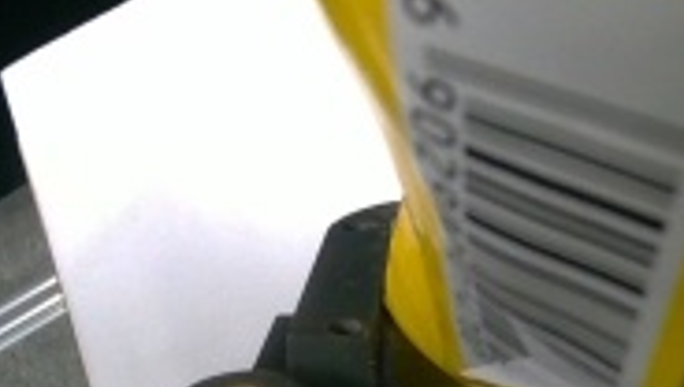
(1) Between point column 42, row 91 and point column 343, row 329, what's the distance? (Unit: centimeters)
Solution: 32 centimeters
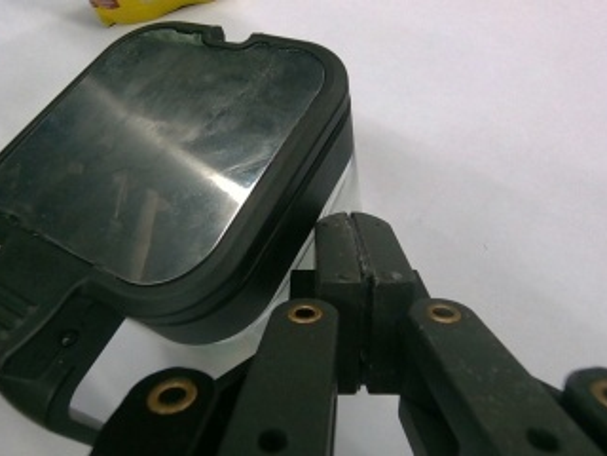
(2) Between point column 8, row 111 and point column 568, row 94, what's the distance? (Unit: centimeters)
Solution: 32 centimeters
